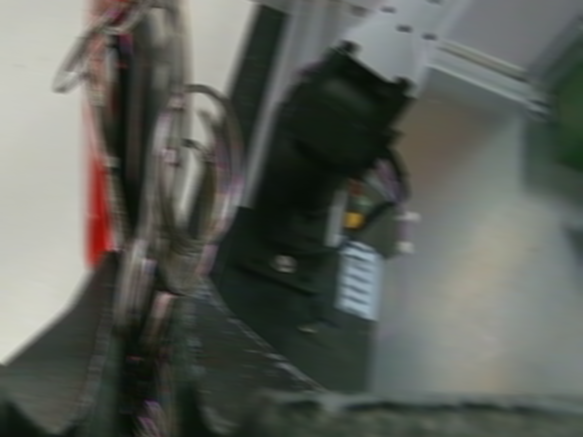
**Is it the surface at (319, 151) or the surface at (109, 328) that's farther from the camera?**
The surface at (319, 151)

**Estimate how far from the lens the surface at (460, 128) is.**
75.4 cm

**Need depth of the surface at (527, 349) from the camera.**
61.6 cm

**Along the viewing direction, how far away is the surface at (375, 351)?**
55.7 cm

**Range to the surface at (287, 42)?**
73.0 cm

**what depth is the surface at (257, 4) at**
75.4 cm

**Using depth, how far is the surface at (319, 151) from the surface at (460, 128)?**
28.1 cm

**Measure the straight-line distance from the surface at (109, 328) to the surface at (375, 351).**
47.6 cm

